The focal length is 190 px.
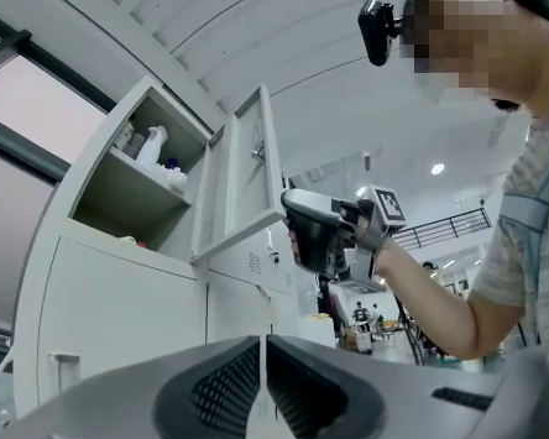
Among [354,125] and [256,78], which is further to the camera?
[354,125]

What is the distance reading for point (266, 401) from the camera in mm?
399

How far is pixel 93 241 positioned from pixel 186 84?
4.878ft

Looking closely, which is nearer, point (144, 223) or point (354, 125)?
point (144, 223)

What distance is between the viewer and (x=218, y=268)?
43.5 cm

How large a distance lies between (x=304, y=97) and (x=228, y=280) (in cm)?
163.0

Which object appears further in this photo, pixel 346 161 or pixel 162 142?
pixel 346 161

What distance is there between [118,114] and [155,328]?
42.3 cm

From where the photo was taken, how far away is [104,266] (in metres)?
0.206

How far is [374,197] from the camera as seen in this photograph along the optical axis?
0.845 ft

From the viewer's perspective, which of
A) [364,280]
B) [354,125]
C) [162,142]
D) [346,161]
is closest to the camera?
[364,280]

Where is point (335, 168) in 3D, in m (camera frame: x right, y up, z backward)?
(1.683, 1.419, -5.076)

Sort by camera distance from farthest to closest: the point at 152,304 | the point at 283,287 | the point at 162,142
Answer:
the point at 283,287
the point at 162,142
the point at 152,304

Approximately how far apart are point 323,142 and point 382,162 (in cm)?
410.4

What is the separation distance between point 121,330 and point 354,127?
1.987m

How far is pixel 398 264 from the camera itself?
0.811 ft

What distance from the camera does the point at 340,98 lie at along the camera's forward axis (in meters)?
1.490

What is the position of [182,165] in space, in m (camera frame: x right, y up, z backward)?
(-0.334, 0.208, -0.640)

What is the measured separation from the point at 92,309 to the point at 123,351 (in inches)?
3.02

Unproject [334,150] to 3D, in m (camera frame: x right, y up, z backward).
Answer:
(0.538, 0.630, -1.641)

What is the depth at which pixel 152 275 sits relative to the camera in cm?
27.5

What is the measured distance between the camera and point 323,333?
3.090 ft

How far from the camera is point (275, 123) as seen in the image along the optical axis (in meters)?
1.688
